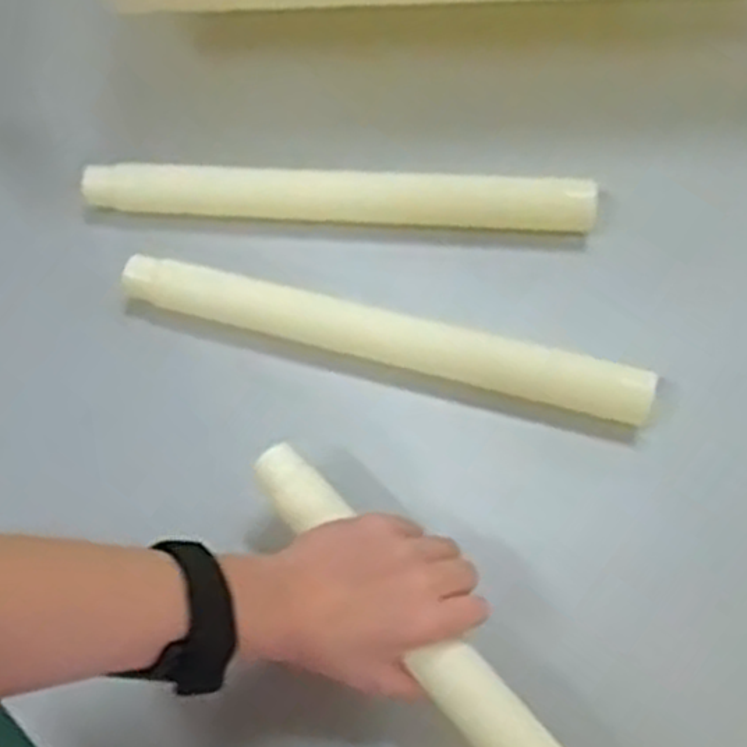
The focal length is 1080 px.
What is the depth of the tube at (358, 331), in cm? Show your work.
Opposite edges: (123, 270), (654, 402)
Real size ≈ 31.9 cm
Size in pixels = √((654 − 123)² + (402 − 270)²) = 547 px
Depth = focal length × real size / size in pixels = 1080 × 31.9 / 547 = 63.0 cm
